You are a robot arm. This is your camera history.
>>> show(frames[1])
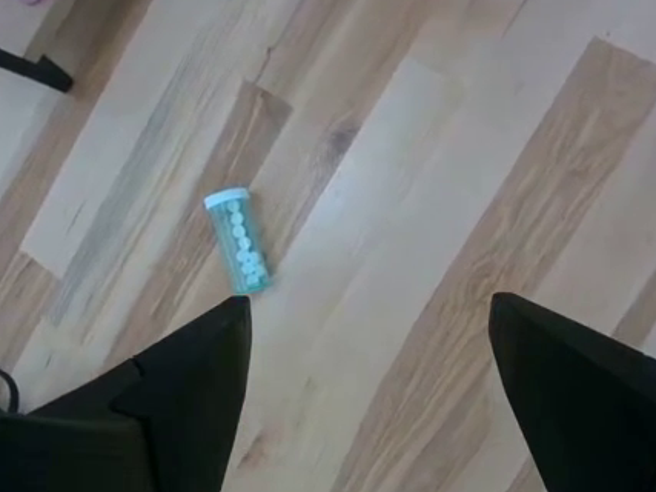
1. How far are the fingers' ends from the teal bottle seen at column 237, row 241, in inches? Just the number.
8.1
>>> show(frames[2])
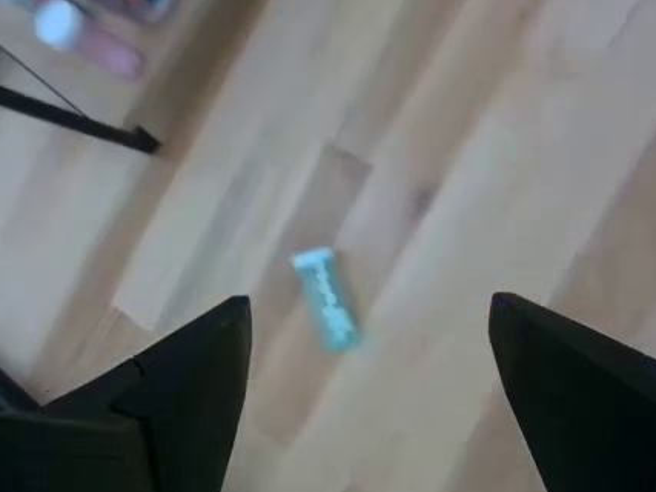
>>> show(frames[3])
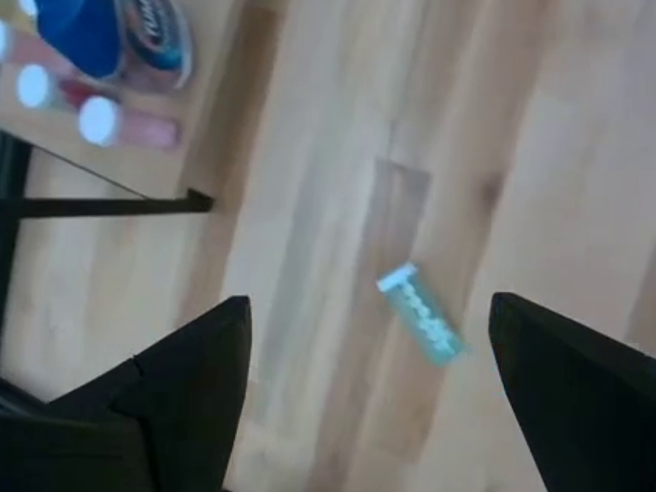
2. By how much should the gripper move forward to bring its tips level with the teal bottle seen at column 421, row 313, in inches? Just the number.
7.2
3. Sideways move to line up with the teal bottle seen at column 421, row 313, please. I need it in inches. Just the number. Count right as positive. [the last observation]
+2.0
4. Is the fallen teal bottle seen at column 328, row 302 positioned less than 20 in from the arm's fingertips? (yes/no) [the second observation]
yes
